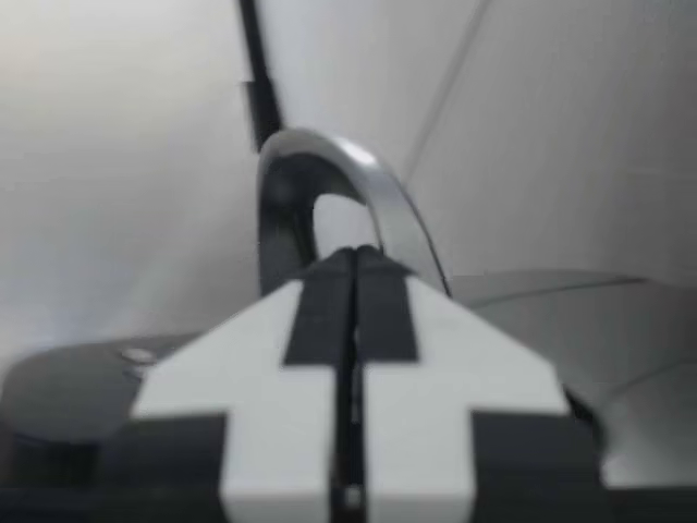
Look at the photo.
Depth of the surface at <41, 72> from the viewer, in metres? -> 0.766 metres.
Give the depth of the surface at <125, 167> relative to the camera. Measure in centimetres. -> 81.4 centimetres.
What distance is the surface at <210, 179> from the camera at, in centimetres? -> 83.2 centimetres.
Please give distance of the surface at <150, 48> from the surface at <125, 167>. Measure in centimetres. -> 13.9 centimetres.
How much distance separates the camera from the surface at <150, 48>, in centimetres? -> 78.0 centimetres.
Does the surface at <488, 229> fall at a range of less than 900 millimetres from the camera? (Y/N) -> Y.
